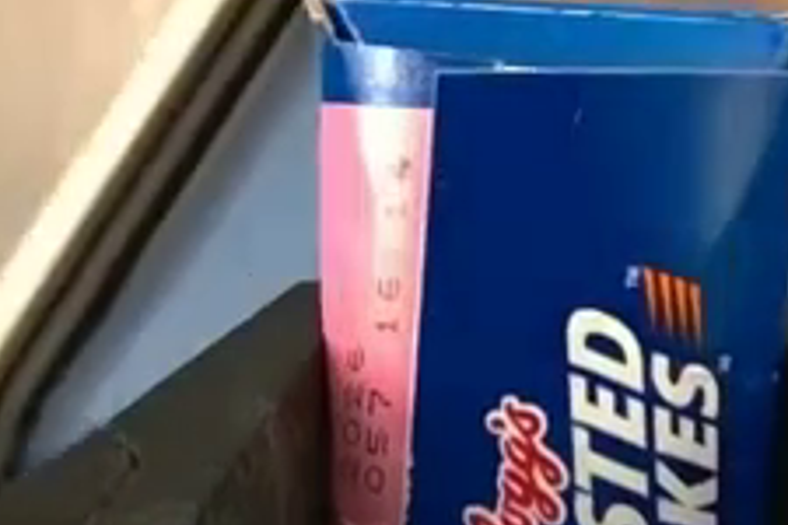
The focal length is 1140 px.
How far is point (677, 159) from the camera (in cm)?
8.3
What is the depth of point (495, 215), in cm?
8.3
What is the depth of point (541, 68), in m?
0.085
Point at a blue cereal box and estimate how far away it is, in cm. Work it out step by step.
Pixel: (565, 141)
Edges: (330, 371), (775, 375)
Apparent size = sqrt((775 - 330)^2 + (375 - 371)^2) = 445 px
Real size ≈ 3.4 cm
Depth = focal length * real size / apparent size = 1140 * 3.4 / 445 = 8.7 cm
